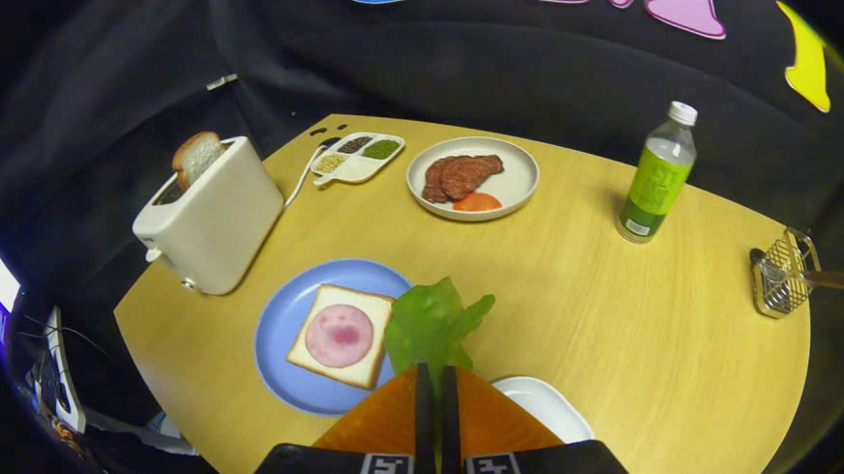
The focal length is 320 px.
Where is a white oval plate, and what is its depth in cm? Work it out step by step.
Location: (512, 184)
Opposite edges: (407, 178), (538, 178)
Span in pixels = 538 − 407 = 131 px
Real span ≈ 20.4 cm
Depth = focal length × real span ÷ span in pixels = 320 × 20.4 ÷ 131 = 49.8 cm
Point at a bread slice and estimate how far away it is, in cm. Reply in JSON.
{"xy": [357, 375], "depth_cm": 27.3}
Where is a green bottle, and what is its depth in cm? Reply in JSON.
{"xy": [667, 158], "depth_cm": 26.6}
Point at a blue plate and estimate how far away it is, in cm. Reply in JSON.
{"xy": [310, 392], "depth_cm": 27.3}
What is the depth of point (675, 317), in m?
0.298
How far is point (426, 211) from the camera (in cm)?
45.7
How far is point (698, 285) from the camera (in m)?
0.319
